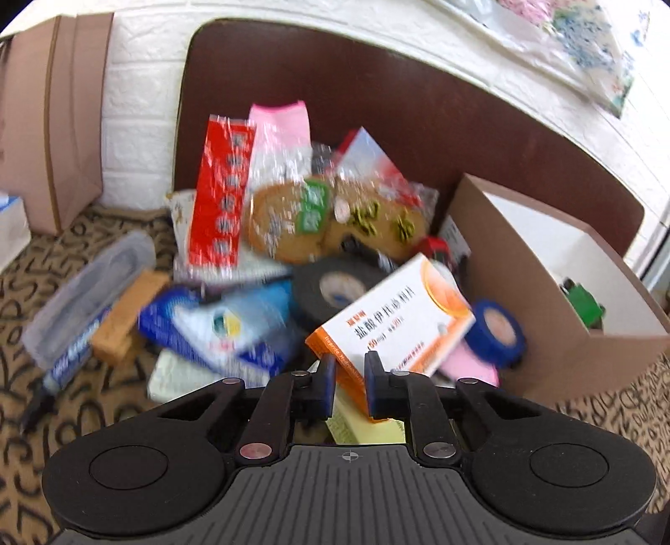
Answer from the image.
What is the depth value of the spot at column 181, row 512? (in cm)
3.9 cm from the camera.

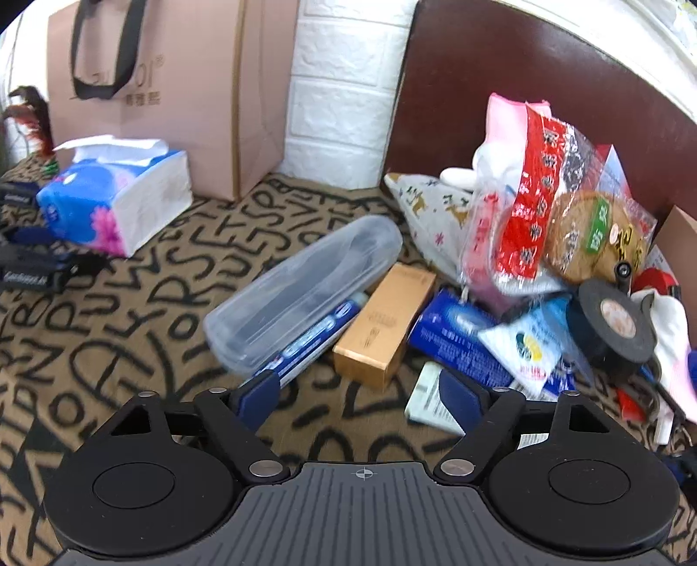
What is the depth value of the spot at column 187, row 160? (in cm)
26.0 cm from the camera.

